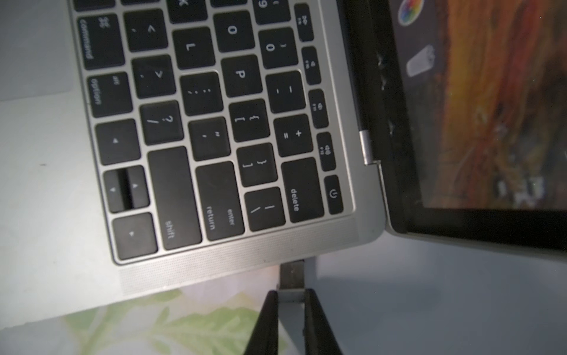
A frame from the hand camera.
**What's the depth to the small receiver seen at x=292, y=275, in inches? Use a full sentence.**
The small receiver seen at x=292, y=275 has a depth from the camera of 4 in.

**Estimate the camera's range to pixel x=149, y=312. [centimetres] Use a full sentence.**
The estimated depth of pixel x=149, y=312 from the camera is 9 cm.

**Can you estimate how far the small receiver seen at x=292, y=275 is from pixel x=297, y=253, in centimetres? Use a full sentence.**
The direct distance between pixel x=297, y=253 and the small receiver seen at x=292, y=275 works out to 1 cm.

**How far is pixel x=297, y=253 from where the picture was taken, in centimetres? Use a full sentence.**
Along the camera's viewing axis, pixel x=297, y=253 is 9 cm out.

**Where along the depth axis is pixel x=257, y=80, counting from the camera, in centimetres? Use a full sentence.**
From the viewpoint of this photo, pixel x=257, y=80 is 9 cm away.

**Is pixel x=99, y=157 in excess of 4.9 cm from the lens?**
yes

